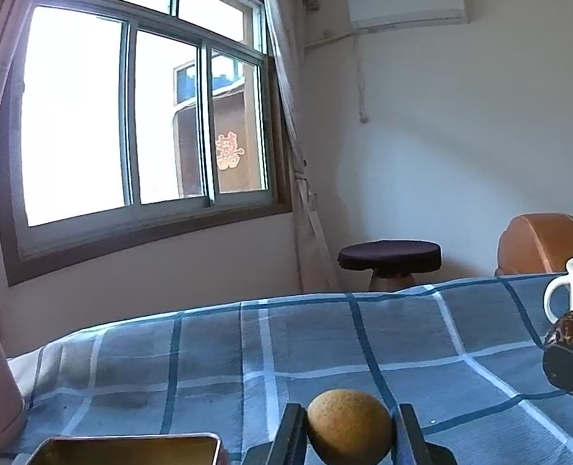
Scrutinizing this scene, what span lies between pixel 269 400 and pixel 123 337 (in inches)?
8.14

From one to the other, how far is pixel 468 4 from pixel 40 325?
2928 millimetres

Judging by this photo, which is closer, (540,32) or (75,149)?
(75,149)

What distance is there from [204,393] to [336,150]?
2491mm

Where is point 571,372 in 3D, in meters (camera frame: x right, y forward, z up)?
(0.103, 0.100, -0.046)

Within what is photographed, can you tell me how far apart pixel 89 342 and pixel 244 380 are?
0.209 metres

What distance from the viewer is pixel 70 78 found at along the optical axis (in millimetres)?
1197

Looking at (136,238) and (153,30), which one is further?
(153,30)

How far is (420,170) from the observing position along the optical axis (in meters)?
2.413

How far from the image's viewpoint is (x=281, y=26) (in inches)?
85.73

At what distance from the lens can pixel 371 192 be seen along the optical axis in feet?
8.512

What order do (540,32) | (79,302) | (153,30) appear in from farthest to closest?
(540,32) > (153,30) > (79,302)

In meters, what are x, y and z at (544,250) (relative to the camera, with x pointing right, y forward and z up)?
(0.893, 1.100, -0.020)

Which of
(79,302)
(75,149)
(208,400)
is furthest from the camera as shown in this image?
(75,149)

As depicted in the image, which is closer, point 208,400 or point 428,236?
point 208,400

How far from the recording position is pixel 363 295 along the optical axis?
43.5 centimetres

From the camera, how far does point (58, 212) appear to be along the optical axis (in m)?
1.182

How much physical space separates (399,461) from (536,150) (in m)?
2.550

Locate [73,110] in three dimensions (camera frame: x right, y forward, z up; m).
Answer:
(-0.818, 1.228, 0.507)

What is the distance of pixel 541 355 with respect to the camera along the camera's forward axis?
0.322m

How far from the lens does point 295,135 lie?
2435 millimetres

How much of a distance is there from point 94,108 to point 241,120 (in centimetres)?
111.5

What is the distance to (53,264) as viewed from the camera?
3.453 feet
